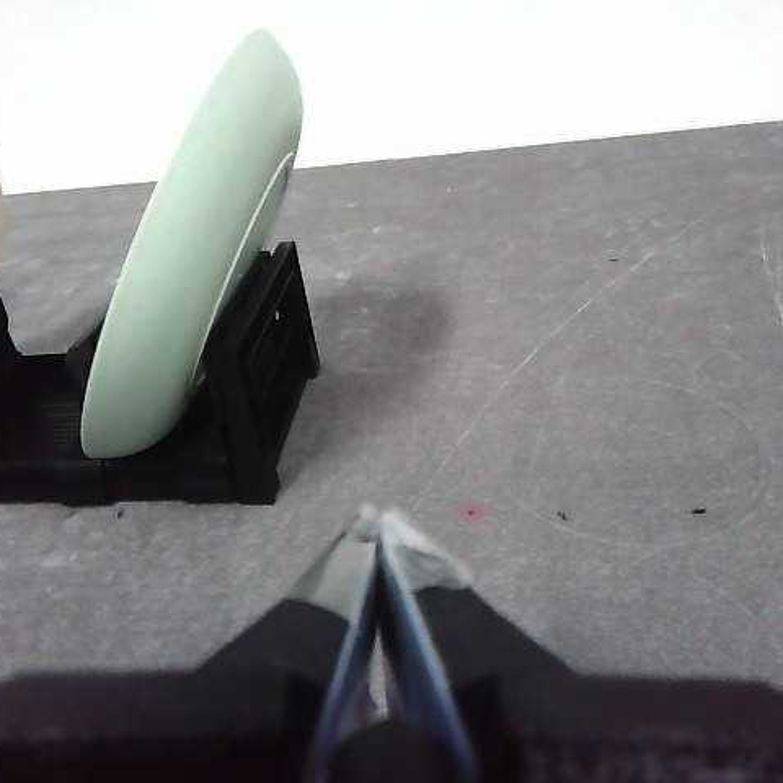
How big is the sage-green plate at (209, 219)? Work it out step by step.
True size ≈ 17.8 cm
Edge pixels: (92, 455), (288, 59)
Size in the image = √((288 − 92)² + (455 − 59)²) = 442 px
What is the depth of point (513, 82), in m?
0.708
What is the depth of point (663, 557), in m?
0.278
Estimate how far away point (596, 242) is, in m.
0.523
